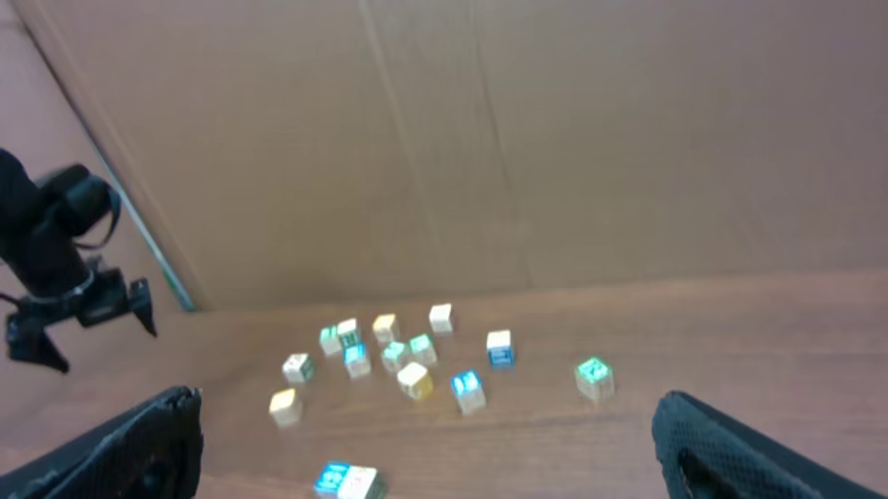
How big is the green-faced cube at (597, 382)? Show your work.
Physical span ≈ 4.1 cm
Edge pixels: (587, 362), (605, 398)
Span in pixels = √((605 - 587)² + (398 - 362)²) = 40 px
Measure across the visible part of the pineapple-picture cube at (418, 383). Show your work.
Physical span ≈ 4.5 cm
Edge pixels: (404, 368), (429, 394)
Span in pixels = √((429 - 404)² + (394 - 368)²) = 36 px
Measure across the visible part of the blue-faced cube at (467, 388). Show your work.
Physical span ≈ 4.4 cm
Edge pixels: (462, 374), (475, 410)
Span in pixels = √((475 - 462)² + (410 - 374)²) = 38 px
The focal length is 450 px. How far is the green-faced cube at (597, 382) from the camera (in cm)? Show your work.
Depth = focal length × physical span / span in pixels = 450 × 4.1 / 40 = 46.1 cm
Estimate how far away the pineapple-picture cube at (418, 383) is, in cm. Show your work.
Depth = focal length × physical span / span in pixels = 450 × 4.5 / 36 = 56.2 cm
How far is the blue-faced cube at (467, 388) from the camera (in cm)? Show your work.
Depth = focal length × physical span / span in pixels = 450 × 4.4 / 38 = 52.1 cm
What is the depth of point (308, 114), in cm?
71.2
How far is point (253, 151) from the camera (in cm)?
79.0
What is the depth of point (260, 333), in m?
0.856
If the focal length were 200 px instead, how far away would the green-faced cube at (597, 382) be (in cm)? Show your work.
Depth = focal length × physical span / span in pixels = 200 × 4.1 / 40 = 20.5 cm
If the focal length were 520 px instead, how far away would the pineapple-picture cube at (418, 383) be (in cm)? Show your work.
Depth = focal length × physical span / span in pixels = 520 × 4.5 / 36 = 65.0 cm
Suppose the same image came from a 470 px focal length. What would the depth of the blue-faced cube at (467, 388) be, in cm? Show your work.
Depth = focal length × physical span / span in pixels = 470 × 4.4 / 38 = 54.4 cm
